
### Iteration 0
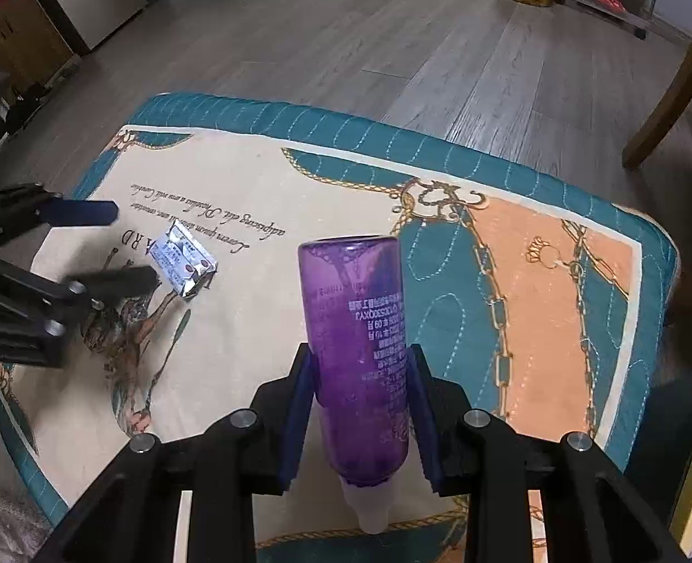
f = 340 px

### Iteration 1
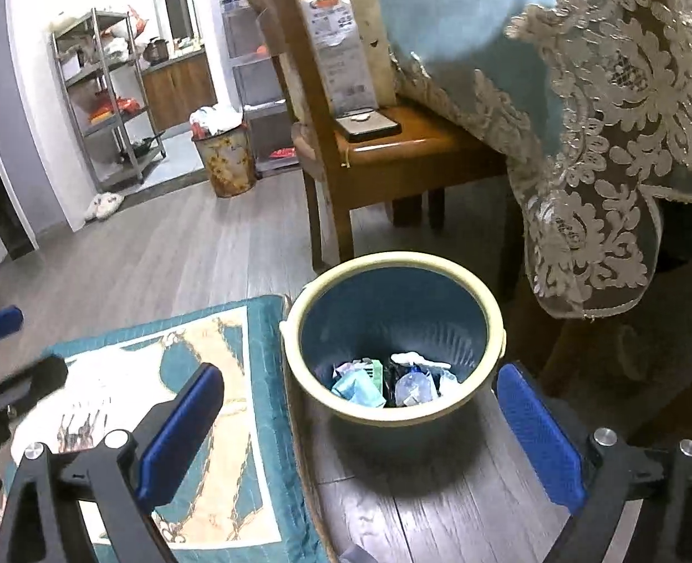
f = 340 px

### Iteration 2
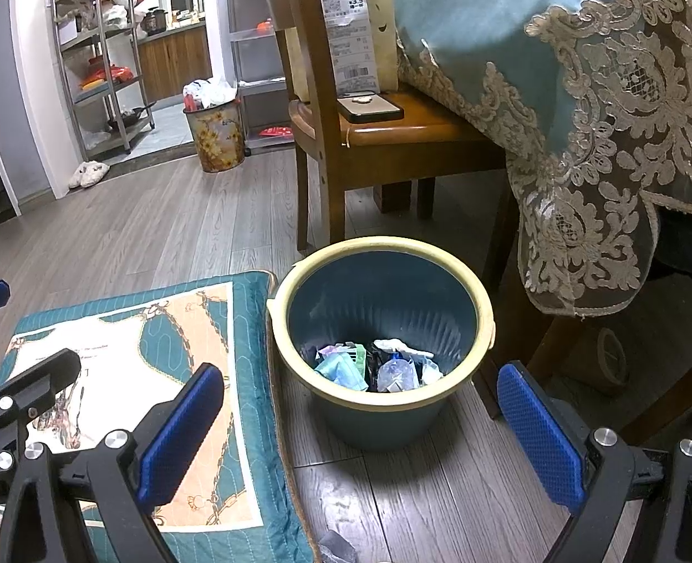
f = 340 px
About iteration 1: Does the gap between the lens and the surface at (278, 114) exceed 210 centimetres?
No.
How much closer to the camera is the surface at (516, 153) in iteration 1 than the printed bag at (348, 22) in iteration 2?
7.5 centimetres.
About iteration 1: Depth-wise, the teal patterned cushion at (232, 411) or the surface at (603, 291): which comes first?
The surface at (603, 291).
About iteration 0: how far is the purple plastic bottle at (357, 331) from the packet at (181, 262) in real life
Roughly 14.6 centimetres.
